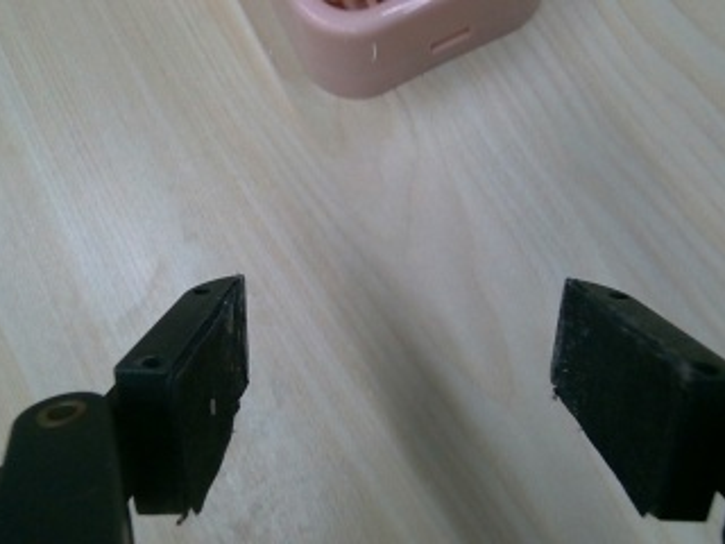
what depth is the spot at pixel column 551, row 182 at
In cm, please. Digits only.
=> 15.9
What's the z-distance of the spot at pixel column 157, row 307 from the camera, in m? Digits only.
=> 0.159
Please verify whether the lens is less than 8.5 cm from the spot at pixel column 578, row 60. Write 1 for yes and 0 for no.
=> 0
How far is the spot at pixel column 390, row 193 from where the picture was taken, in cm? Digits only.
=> 16.0
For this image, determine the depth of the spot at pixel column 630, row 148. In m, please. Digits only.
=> 0.159
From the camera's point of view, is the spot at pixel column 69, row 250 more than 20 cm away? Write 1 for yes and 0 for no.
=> 0
